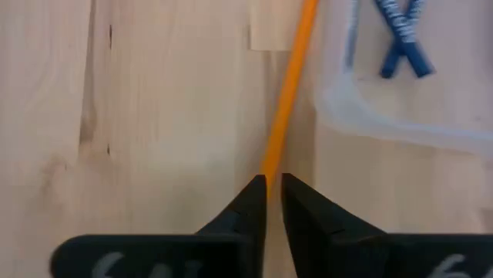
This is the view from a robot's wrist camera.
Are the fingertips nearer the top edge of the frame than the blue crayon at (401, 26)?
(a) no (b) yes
a
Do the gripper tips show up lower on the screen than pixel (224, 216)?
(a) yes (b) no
b
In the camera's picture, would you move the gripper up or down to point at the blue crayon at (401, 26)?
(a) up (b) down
a
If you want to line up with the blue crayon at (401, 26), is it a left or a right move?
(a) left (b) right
b
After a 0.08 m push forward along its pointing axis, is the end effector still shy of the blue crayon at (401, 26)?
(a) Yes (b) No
b
